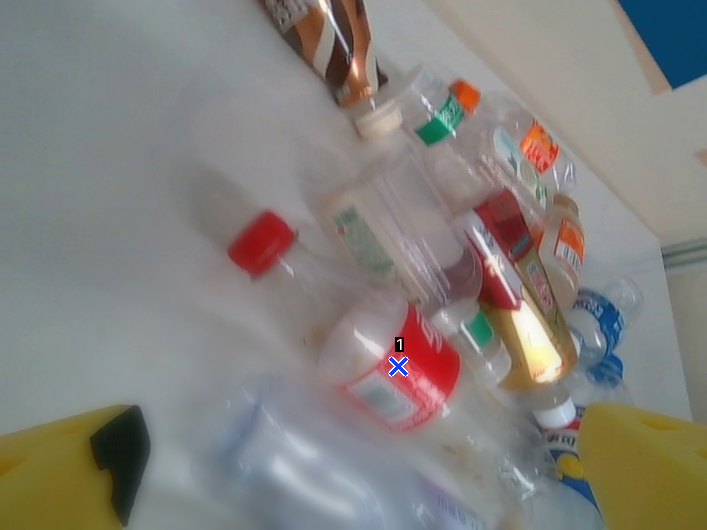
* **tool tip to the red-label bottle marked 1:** 11.3 centimetres
